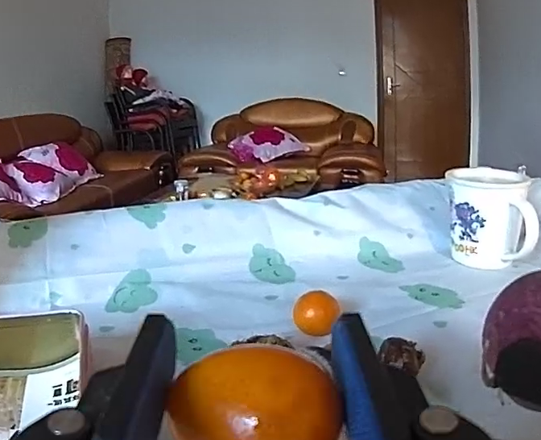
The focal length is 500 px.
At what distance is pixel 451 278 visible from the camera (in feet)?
1.562

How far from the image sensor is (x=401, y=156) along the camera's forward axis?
4.424 m

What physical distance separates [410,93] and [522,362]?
14.713 ft

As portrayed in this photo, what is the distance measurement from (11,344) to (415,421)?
0.311 meters

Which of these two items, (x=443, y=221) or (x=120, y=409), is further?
(x=443, y=221)

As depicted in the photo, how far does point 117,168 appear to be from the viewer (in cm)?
350.1

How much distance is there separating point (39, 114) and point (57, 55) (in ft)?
2.564

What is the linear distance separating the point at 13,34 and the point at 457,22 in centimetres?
381.5

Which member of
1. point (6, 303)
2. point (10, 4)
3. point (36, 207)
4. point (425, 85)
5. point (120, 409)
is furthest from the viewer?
point (425, 85)

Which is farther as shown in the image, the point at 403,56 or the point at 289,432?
the point at 403,56

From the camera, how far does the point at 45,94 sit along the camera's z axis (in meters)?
3.608

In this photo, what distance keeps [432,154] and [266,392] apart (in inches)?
180.21

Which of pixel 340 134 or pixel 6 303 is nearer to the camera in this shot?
pixel 6 303

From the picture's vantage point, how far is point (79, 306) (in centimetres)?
43.0

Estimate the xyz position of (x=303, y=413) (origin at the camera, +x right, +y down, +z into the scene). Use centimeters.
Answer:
(0.7, 3.9, 9.5)

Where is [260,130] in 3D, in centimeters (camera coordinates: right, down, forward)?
(-7.8, -69.7, 382.9)

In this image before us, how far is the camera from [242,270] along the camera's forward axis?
508 millimetres

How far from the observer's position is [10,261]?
0.446 metres

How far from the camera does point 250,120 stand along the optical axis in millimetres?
4138

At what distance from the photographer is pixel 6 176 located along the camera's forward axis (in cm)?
240.7

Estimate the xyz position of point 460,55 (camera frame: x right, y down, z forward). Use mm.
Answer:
(1762, -1502, 4130)

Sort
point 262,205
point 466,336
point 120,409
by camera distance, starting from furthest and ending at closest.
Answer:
1. point 262,205
2. point 466,336
3. point 120,409

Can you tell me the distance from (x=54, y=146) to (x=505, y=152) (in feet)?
11.124
